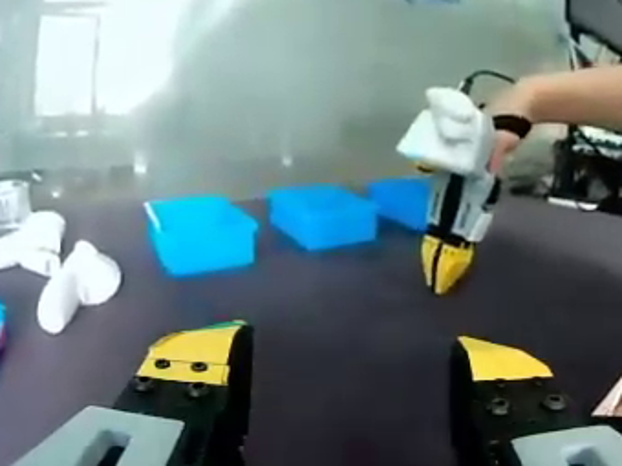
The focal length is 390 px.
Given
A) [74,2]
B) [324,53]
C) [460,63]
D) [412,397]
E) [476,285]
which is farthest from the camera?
[460,63]

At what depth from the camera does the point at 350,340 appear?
1.050 feet

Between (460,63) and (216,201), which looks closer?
(216,201)

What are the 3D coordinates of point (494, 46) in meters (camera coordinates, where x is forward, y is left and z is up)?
(1.005, -0.567, 0.568)

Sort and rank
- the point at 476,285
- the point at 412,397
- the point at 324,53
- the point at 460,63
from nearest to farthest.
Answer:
the point at 412,397 < the point at 476,285 < the point at 324,53 < the point at 460,63

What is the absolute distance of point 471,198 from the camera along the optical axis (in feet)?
1.161

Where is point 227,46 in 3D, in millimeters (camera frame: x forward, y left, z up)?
(694, 174, 361)

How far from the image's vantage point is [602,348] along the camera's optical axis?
25.8 cm

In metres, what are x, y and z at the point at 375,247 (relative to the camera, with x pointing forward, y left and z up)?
(0.540, -0.090, -0.021)

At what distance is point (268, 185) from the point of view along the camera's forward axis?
826 mm

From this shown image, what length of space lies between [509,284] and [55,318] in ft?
1.511

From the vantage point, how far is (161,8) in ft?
2.006

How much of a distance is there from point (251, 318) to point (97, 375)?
15.2 cm

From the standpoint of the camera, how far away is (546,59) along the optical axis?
1141 mm

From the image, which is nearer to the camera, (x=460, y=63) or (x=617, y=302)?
(x=617, y=302)

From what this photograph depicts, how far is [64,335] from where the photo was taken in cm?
28.6

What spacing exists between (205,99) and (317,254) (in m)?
0.409

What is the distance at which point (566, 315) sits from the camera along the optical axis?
321mm

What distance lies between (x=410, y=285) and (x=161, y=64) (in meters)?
0.591

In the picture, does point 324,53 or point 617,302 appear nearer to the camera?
point 617,302

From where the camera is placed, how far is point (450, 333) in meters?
0.320

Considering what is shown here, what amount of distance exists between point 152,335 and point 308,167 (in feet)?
1.995

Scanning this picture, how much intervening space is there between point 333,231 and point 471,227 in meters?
0.206
